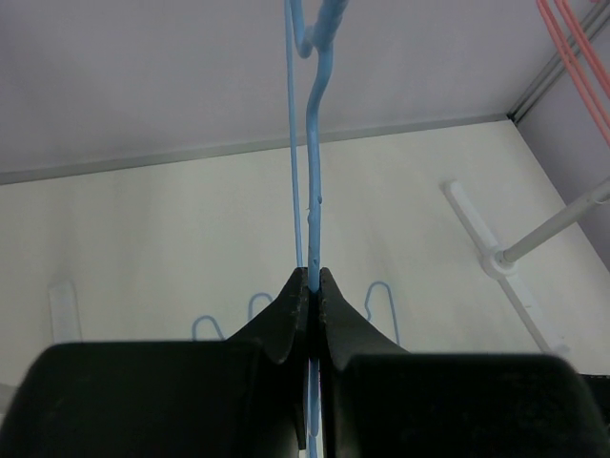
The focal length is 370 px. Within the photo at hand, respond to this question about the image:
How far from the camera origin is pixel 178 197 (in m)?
0.686

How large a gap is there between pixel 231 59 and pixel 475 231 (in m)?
0.536

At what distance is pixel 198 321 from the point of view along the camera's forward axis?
58.9 cm

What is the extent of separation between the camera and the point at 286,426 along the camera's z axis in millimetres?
64

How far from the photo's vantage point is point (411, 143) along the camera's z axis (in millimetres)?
820

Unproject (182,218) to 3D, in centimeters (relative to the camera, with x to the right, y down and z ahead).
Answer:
(-22.9, -1.9, 66.7)

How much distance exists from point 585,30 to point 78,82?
92.7cm

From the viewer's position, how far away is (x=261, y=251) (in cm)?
65.7

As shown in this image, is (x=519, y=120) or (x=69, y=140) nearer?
(x=69, y=140)

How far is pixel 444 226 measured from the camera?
73.0cm

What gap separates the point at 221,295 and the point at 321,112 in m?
0.405

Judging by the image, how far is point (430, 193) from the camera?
2.505 ft

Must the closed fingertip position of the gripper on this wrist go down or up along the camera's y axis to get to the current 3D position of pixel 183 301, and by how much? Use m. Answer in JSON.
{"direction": "down", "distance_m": 0.098}

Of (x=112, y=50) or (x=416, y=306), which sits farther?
(x=416, y=306)

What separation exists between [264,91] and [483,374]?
2.270 ft

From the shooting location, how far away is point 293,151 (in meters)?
0.761

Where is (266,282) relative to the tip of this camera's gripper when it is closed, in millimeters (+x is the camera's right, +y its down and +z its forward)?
(-75, 71, 483)

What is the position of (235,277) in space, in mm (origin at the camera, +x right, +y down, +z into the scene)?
(-125, 80, 630)

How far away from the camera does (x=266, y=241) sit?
668 mm

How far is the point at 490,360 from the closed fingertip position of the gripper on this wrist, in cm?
11.8

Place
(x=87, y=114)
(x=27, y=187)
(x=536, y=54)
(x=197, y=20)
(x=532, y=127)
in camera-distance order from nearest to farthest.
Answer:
(x=197, y=20)
(x=87, y=114)
(x=27, y=187)
(x=536, y=54)
(x=532, y=127)

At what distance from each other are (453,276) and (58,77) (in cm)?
71.8

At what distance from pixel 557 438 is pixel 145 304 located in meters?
0.636

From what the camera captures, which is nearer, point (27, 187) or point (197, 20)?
point (197, 20)

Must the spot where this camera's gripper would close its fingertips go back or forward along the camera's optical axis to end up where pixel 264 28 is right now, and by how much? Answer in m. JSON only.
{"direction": "forward", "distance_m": 0.411}

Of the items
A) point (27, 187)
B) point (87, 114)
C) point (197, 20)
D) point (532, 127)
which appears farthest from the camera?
point (532, 127)

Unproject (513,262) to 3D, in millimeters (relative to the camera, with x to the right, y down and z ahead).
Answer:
(365, 60, 664)
